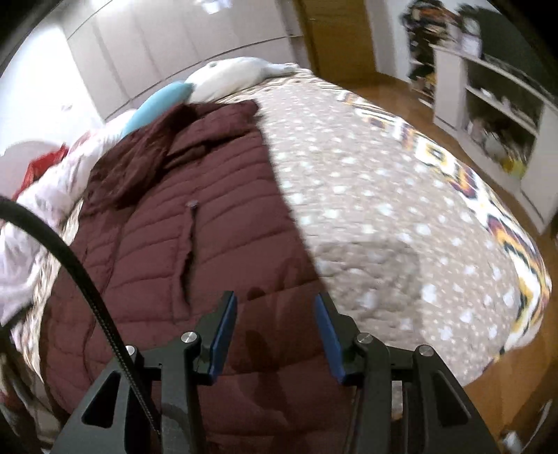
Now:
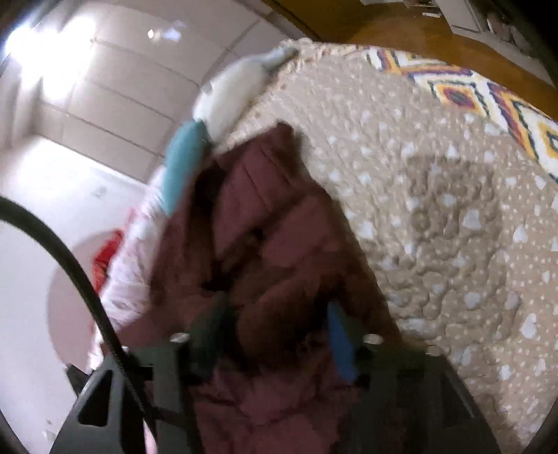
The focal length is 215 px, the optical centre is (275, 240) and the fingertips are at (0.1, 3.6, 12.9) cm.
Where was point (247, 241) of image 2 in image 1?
[197, 149]
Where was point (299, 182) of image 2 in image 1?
[251, 126]
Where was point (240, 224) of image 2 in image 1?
[199, 137]
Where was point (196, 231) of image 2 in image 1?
[163, 134]
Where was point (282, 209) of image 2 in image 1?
[234, 134]
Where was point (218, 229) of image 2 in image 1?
[180, 137]
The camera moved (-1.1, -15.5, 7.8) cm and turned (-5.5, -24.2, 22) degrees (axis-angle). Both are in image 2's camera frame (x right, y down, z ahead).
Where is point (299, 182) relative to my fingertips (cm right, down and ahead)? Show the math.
Match in image 1: (251, 126)
Lens distortion: too large to triangulate
Depth by eye ≈ 23.5 cm
Right of the camera ≈ 2.7 cm
Down from the camera ≈ -6.6 cm
From the fingertips = (right, down, depth) - fingertips = (2.7, -6.6, 23.5) - (0.1, 3.6, 12.9) = (2.6, -10.2, 10.6) cm
Between the fingers? no
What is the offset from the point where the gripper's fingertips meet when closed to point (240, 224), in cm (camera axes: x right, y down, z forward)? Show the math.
Match in image 1: (199, 137)
Lens distortion: too large to triangulate
Depth by eye ≈ 27.3 cm
Right of the camera ≈ -4.6 cm
Down from the camera ≈ -2.1 cm
From the fingertips = (right, down, depth) - fingertips = (-4.6, -2.1, 27.3) - (0.1, 3.6, 12.9) = (-4.7, -5.7, 14.4) cm
Between the fingers? no
